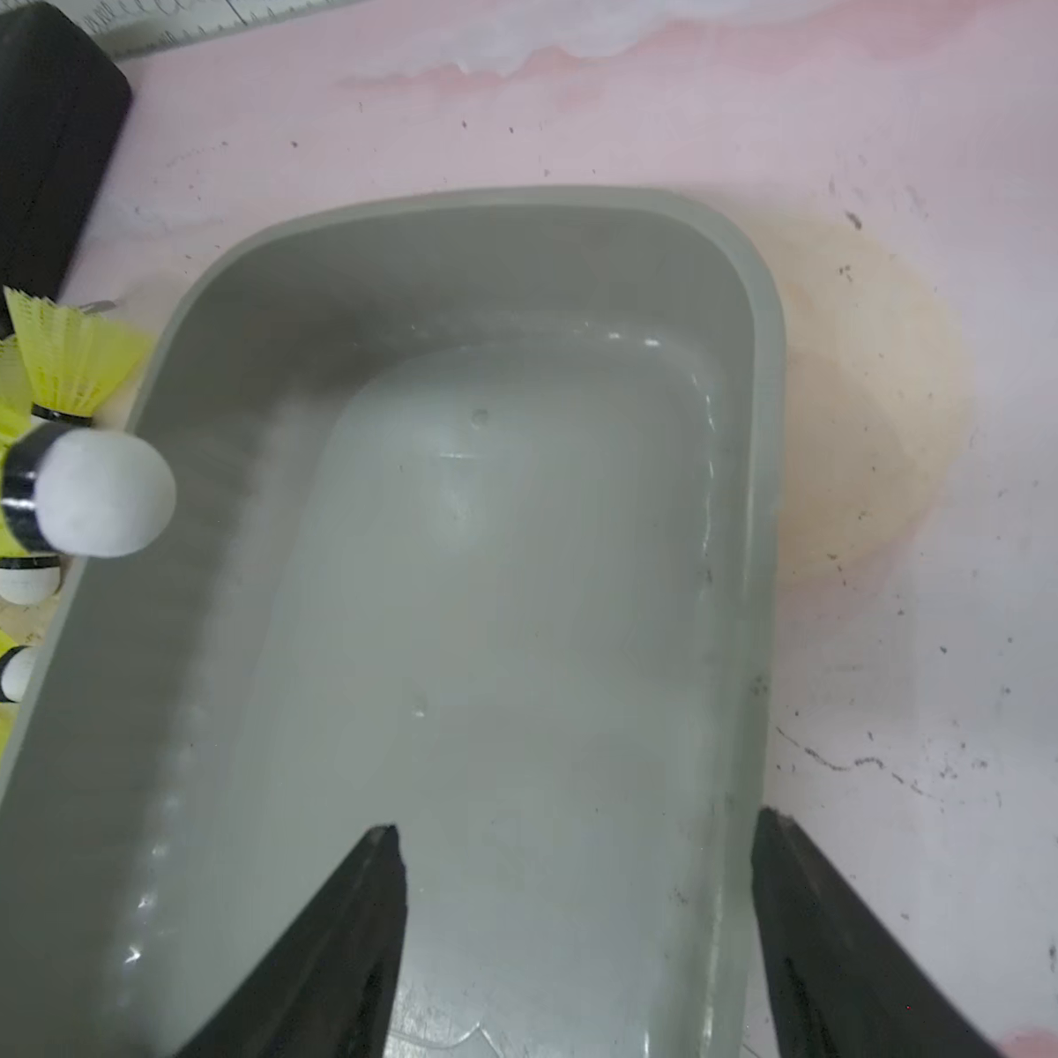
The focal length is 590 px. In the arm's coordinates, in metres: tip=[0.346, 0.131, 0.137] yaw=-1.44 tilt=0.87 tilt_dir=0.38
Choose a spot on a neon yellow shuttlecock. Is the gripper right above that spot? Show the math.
Neon yellow shuttlecock: at (84, 350)
Where the gripper would land: (671, 808)
Gap right in the image ≈ -0.300 m
Gap up in the image ≈ 0.204 m
Image right, in the arm's axes = (cos(yaw), sin(yaw)) = (cos(-1.44), sin(-1.44)) = (0.130, -0.991)
Image up, in the arm's axes = (-sin(yaw), cos(yaw)) = (0.991, 0.130)
Move = gap right × image right + gap up × image up = -0.300 × (0.130, -0.991) + 0.204 × (0.991, 0.130) = (0.163, 0.324) m
Target = tip + move = (0.346, 0.131) + (0.163, 0.324) = (0.509, 0.455) m
Distance to move = √(0.163² + 0.324²) = 0.363 m
Lined up (within 0.02 m)? 0.363 ≥ 0.02, so no
